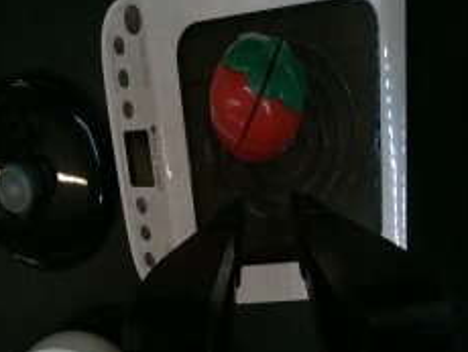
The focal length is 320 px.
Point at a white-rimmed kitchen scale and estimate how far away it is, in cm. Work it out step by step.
Position in the image: (340, 9)
Edge pixels: (115, 148), (404, 110)
Size in the image = √((404 - 115)² + (148 - 110)²) = 291 px
Real size ≈ 19.7 cm
Distance = focal length × real size / size in the image = 320 × 19.7 / 291 = 21.7 cm
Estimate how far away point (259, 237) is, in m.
0.227
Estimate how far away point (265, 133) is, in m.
0.185
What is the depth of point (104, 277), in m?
0.245
